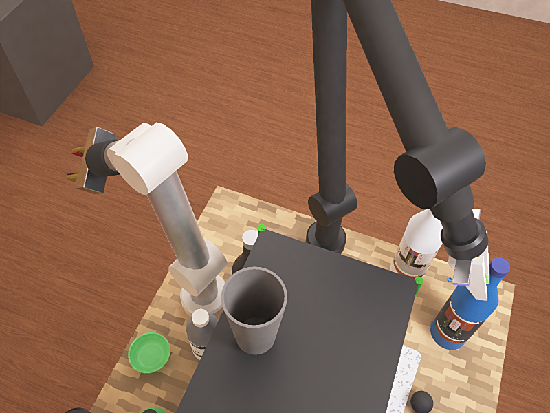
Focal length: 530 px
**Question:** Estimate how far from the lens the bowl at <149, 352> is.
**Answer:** approx. 3.6 feet

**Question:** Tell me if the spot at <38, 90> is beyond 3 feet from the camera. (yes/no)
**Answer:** yes

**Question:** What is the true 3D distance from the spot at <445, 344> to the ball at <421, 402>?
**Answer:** approx. 0.5 feet

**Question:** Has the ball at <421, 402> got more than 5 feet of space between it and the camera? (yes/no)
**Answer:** no

